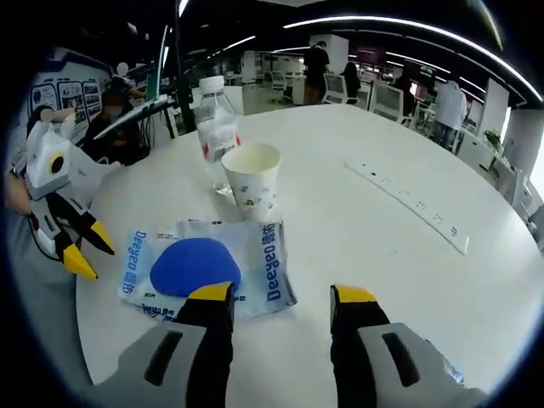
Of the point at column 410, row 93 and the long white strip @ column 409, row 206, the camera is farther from the point at column 410, row 93.
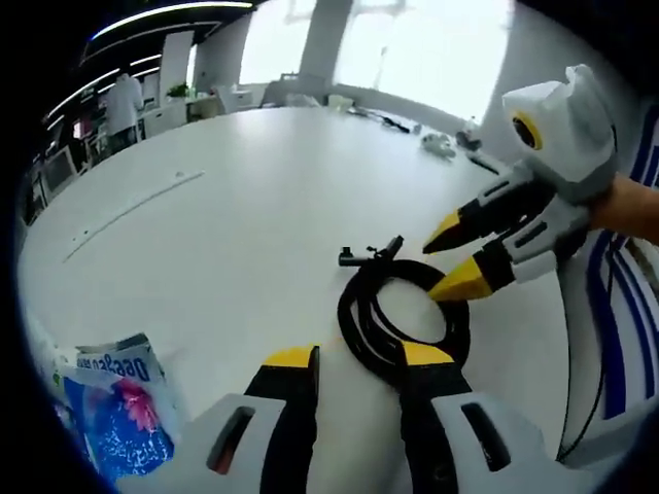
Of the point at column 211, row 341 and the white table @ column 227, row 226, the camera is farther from the white table @ column 227, row 226.
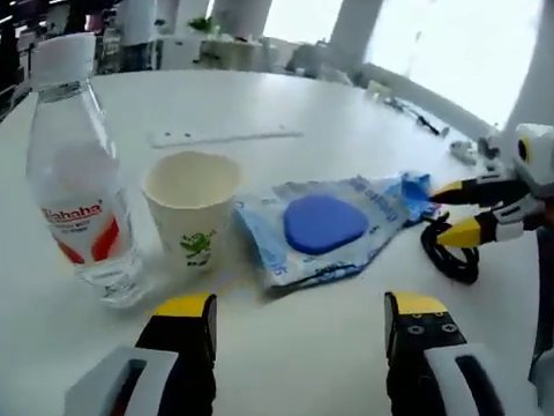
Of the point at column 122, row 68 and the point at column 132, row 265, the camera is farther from the point at column 122, row 68.
